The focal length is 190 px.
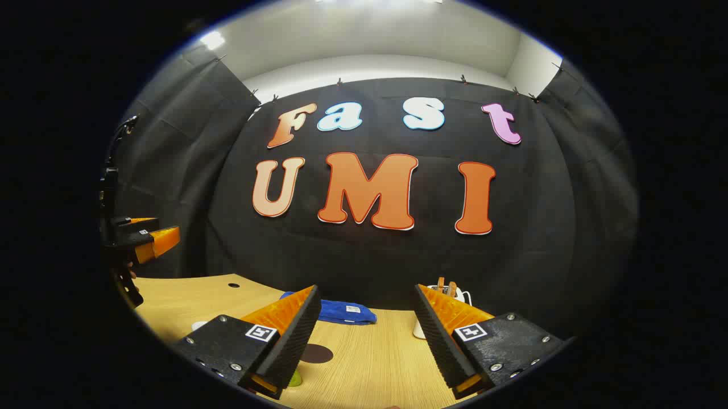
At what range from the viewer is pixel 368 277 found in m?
0.558

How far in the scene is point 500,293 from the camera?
43.0 cm

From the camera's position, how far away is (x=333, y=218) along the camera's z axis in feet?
1.991

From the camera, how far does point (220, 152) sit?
0.784 meters

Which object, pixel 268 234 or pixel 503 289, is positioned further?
pixel 268 234

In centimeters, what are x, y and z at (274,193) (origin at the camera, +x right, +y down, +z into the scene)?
(-38.4, -7.7, 69.4)

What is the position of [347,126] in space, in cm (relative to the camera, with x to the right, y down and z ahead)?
(-7.8, -41.2, 71.2)

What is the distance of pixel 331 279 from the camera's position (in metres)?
0.578

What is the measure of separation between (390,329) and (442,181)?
548 millimetres

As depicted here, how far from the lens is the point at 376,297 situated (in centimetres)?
54.5

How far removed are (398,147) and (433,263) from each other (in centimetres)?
47.1

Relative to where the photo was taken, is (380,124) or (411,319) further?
(380,124)

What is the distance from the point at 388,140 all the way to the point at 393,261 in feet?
1.622

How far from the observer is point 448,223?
20.70 inches

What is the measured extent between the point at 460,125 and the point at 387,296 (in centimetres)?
78.4

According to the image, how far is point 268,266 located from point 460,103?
117.8 centimetres

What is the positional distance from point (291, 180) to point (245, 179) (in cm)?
32.1

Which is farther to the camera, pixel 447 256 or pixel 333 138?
pixel 333 138

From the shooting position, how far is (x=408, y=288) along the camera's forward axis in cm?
52.6

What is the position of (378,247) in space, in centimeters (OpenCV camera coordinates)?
(4.3, 14.0, 56.4)

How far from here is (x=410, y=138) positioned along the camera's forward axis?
0.618 m
